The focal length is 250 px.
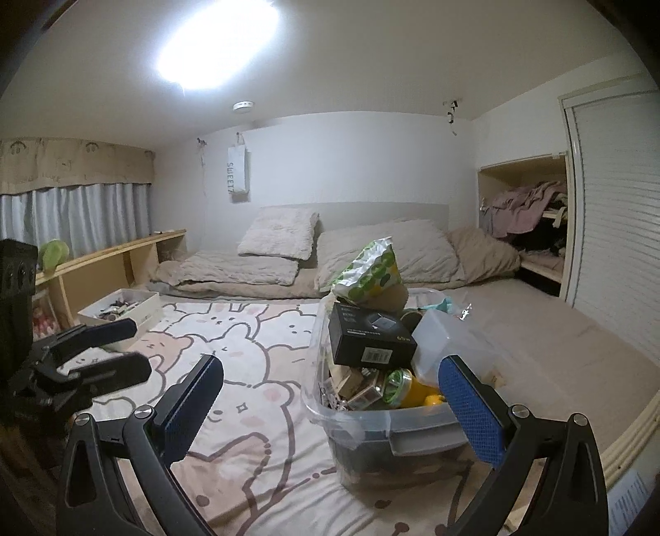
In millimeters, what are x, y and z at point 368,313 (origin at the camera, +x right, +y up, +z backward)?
(50, -42, -357)

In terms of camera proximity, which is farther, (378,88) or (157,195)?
(157,195)

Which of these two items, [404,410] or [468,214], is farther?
[468,214]

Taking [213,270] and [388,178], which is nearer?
[213,270]

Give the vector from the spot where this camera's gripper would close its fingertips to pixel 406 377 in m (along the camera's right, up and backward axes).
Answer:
(0.081, -0.068, -0.135)

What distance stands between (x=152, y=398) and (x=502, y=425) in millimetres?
672

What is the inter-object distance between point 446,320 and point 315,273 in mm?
954

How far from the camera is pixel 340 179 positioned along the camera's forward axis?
1393 mm

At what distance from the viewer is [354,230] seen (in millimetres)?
1323

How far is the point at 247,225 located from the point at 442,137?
1.340 m

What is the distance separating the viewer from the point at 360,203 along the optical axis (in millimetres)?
1429

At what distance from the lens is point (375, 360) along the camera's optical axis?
295 millimetres

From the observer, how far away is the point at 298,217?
4.360 feet

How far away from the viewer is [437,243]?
1150 mm

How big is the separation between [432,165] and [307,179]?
2.499 ft

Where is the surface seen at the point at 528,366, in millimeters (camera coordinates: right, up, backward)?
(496, -208, -481)

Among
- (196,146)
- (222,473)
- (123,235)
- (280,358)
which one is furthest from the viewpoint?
(196,146)

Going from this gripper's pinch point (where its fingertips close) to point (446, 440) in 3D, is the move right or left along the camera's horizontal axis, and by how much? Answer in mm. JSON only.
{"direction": "right", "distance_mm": 109}

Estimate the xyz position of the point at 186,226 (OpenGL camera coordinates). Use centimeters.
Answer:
(-99.4, 39.2, -149.0)

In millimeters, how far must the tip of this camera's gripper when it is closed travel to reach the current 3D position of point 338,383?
184

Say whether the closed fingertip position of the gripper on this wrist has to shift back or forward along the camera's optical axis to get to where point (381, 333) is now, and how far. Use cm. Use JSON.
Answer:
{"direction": "forward", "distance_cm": 17.6}

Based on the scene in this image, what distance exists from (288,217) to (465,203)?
3.556ft

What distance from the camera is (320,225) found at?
4.837 ft

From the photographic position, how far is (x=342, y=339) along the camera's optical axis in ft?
0.934

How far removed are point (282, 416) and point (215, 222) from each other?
1387mm

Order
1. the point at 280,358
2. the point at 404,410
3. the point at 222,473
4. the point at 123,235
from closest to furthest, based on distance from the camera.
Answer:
the point at 404,410, the point at 222,473, the point at 280,358, the point at 123,235

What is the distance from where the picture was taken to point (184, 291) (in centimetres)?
111.6
